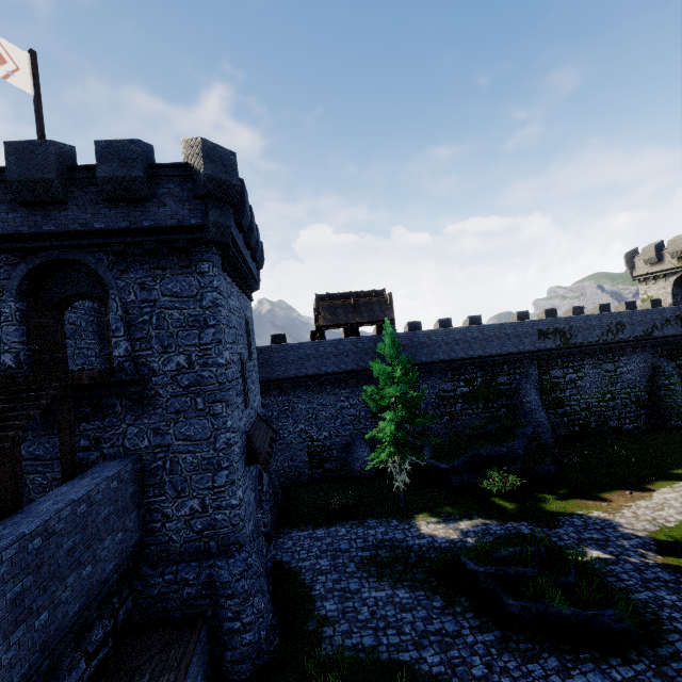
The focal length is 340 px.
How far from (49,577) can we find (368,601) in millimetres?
10255

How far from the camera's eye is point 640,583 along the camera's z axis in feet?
39.7

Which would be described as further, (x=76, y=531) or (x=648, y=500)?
(x=648, y=500)

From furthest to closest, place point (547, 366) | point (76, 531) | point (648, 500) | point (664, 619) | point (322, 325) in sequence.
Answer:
1. point (547, 366)
2. point (322, 325)
3. point (648, 500)
4. point (664, 619)
5. point (76, 531)

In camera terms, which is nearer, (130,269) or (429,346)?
(130,269)

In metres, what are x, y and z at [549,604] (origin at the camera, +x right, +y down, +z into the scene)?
(6.58, 8.33, 10.77)

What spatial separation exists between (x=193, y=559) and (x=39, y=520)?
19.5ft

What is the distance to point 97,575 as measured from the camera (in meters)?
8.64

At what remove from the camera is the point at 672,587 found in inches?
465

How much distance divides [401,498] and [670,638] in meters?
11.5

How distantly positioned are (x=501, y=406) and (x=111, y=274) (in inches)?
1109

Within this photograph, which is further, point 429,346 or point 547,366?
point 547,366

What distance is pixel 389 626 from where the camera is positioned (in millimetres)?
11539

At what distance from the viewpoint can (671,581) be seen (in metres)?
12.1

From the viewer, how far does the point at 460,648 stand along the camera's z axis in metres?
10.4

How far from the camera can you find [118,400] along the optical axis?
37.6 ft

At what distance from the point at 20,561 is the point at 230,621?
272 inches

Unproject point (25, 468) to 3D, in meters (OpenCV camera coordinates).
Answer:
(-10.21, 4.11, 11.02)

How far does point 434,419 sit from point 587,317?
795 inches

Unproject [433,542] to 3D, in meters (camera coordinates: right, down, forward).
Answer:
(4.32, 9.47, 15.99)

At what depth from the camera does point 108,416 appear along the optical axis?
37.4 feet

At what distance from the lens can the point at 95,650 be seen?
9047 mm

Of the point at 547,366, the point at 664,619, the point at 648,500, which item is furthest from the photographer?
the point at 547,366
